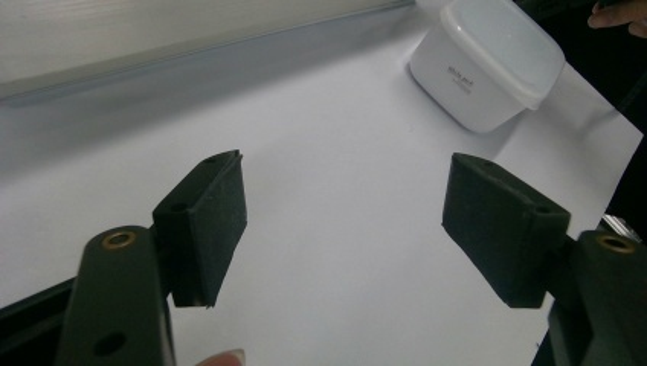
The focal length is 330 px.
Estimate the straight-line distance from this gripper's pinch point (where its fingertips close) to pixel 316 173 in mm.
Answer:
121

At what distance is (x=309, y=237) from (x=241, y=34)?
0.523ft

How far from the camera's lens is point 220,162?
0.323 feet

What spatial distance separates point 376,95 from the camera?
0.946ft

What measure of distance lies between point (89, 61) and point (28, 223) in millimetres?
94

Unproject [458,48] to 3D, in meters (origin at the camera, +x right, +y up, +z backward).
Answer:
(0.110, 0.110, -0.269)

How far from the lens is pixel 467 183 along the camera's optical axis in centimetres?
9.8

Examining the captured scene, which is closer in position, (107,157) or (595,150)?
(107,157)

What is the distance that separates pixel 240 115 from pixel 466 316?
0.20 m

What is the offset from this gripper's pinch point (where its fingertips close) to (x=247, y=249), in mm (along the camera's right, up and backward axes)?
(-47, -42, -79)

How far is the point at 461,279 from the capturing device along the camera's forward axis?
0.765 feet

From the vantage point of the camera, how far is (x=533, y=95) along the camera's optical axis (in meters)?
0.26

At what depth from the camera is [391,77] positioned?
0.31 m

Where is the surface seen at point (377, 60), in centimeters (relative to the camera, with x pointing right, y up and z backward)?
(5.1, 11.6, -31.2)

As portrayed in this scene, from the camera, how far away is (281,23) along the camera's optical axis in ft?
0.88

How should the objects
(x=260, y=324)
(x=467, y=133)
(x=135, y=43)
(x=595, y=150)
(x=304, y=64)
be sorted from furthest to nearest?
(x=595, y=150), (x=467, y=133), (x=304, y=64), (x=135, y=43), (x=260, y=324)

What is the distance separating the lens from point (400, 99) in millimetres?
298

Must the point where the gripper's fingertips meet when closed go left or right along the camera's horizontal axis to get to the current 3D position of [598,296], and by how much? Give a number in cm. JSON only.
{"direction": "right", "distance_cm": 4.3}

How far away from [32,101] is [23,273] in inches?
3.74

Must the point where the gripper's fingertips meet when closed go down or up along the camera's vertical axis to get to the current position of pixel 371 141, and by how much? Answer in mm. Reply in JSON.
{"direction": "up", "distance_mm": 29}

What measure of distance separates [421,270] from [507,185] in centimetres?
15.3

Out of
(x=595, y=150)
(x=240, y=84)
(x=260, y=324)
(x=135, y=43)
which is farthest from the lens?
(x=595, y=150)

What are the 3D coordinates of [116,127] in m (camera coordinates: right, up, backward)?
(-0.120, 0.032, -0.190)

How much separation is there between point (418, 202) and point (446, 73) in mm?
125

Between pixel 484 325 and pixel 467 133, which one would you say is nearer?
pixel 484 325

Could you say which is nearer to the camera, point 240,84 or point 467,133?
point 240,84

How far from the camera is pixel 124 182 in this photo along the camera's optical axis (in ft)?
0.58
